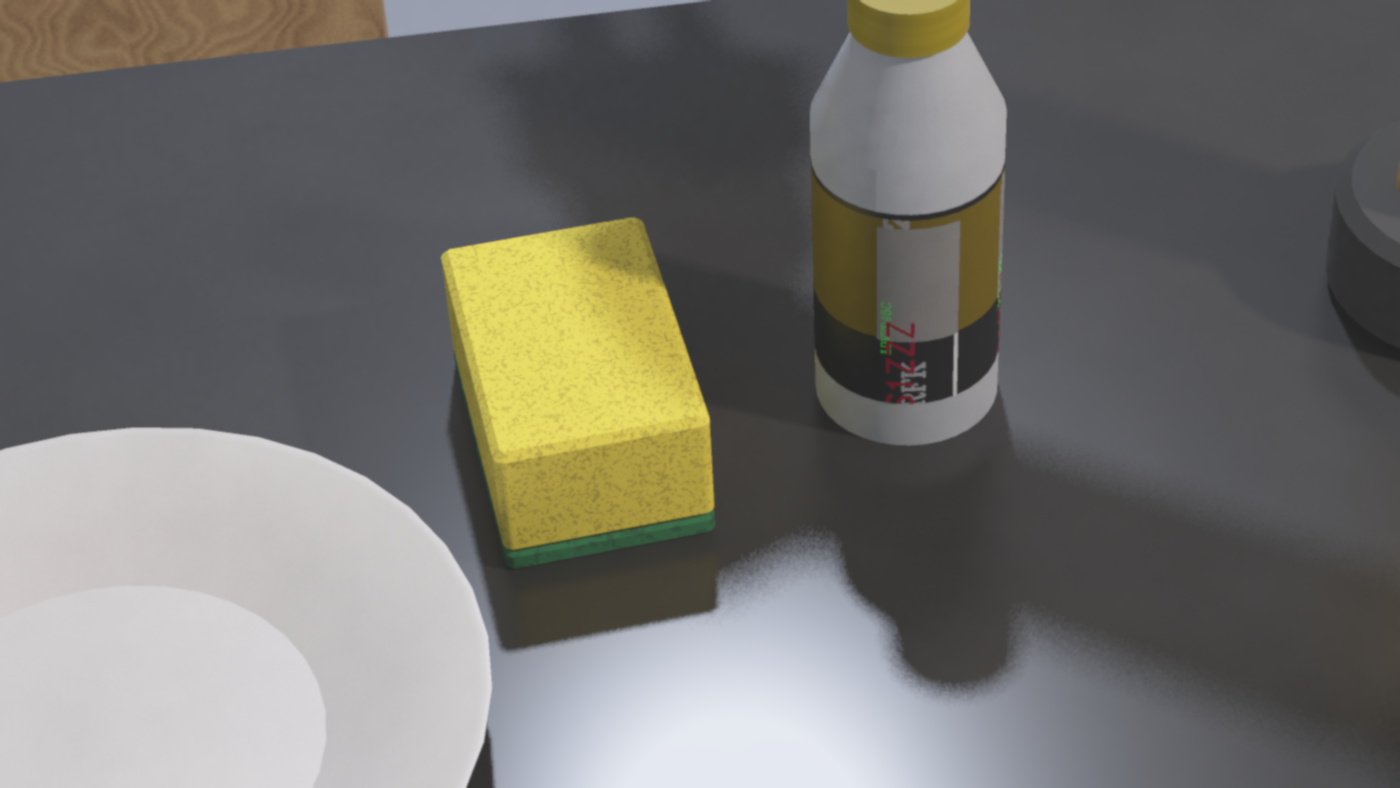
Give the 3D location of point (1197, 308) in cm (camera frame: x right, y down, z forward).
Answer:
(13.9, -2.4, 84.5)

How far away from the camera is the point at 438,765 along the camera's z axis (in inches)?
27.97

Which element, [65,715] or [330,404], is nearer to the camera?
[65,715]

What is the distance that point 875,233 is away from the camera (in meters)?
0.761

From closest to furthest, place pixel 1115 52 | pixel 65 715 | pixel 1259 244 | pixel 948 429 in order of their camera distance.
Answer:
pixel 65 715, pixel 948 429, pixel 1259 244, pixel 1115 52

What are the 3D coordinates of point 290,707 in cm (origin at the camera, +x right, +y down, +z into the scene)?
(-10.1, 7.7, 74.4)

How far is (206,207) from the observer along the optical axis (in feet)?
2.941

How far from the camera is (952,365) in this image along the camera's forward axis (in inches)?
31.21

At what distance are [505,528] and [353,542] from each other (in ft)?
0.127

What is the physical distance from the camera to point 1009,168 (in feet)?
2.933

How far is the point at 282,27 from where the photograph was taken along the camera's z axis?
2.017 metres

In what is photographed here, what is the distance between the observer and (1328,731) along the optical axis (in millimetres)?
730

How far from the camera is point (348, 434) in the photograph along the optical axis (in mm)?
821

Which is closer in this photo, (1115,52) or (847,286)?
(847,286)

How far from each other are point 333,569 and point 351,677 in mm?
34

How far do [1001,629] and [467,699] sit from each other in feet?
0.448

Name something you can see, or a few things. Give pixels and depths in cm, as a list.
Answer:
- sponge (578, 392): 77.0 cm

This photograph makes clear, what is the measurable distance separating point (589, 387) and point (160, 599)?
12.2 centimetres
